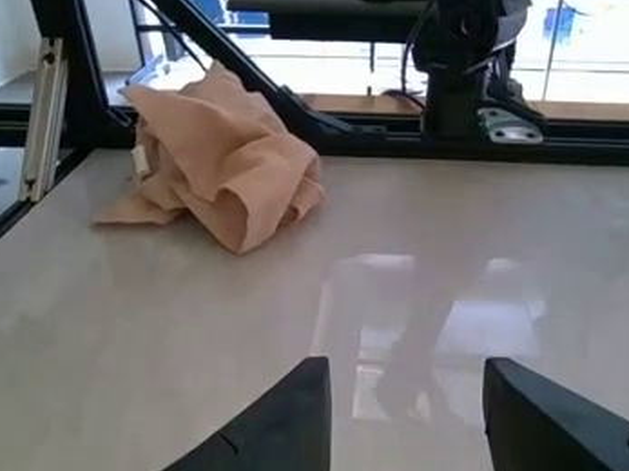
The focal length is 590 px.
Input: Check: the peach towel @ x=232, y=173 lies to the left of the end effector? (Y/N)
Output: Y
Input: I need the approach-axis distance from the fingertips to the peach towel. Report lengths in millimetres.
Output: roughly 342 mm
